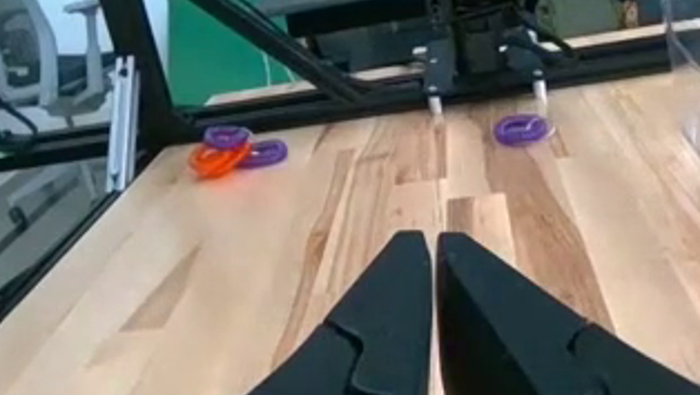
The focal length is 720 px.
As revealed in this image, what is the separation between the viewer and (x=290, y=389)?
0.064 meters

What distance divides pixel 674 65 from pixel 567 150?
0.159m

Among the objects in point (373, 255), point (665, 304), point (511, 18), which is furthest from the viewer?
point (511, 18)

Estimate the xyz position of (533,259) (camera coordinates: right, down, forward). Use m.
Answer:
(0.115, 0.038, 0.455)

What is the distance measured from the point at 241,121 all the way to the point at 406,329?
2.429ft

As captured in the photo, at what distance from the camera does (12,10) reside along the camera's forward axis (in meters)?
2.648

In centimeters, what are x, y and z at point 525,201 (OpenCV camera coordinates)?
(12.7, 0.3, 52.5)

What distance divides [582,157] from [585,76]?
0.619ft

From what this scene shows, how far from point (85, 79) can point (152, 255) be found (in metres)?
2.346

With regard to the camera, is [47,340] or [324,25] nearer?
[47,340]

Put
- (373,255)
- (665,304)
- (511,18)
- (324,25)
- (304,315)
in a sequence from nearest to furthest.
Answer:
1. (665,304)
2. (304,315)
3. (373,255)
4. (511,18)
5. (324,25)

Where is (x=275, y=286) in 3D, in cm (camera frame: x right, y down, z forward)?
(-5.0, 5.9, 49.3)

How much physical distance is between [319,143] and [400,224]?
214 millimetres

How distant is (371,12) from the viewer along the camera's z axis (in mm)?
1086

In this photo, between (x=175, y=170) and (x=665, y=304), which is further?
(x=175, y=170)

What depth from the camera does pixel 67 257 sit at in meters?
0.602

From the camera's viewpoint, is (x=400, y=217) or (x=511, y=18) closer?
(x=400, y=217)

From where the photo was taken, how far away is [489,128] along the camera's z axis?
672 mm

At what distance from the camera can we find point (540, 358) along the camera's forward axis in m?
0.070

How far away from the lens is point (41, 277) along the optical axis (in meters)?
0.575

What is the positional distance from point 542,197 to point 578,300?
0.132 metres

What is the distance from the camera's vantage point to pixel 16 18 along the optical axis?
2.657m

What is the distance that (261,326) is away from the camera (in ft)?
1.481
